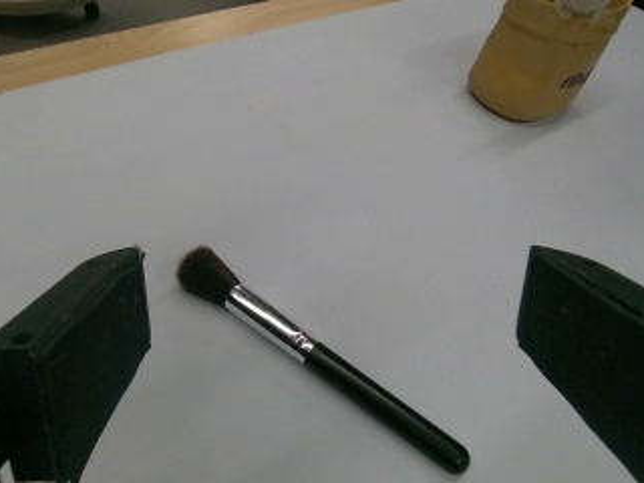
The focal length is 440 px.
the camera and the spot at pixel column 212, row 184 more than 0.15 metres apart? Answer in JSON. -> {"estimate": true}
From the camera, how far is the makeup brush at column 314, row 357, in m? Answer in JSON. -> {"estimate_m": 0.188}
What's the camera depth reading for the spot at pixel column 286, row 200, in m? Answer in JSON. -> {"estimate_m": 0.258}
What's the depth of the spot at pixel column 240, row 254 in this frame, in m? Answer in JSON. -> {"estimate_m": 0.229}
What's the distance to the spot at pixel column 176, row 99 from the camera position, in m? Answer in JSON. -> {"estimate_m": 0.311}
Length of the straight line joining the spot at pixel column 320, row 198 and the makeup brush at column 314, row 357, in m? Answer in JSON. -> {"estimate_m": 0.106}
From where this photo was taken, how far away is the spot at pixel column 302, row 21, in m? Answer in JSON. -> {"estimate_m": 0.437}
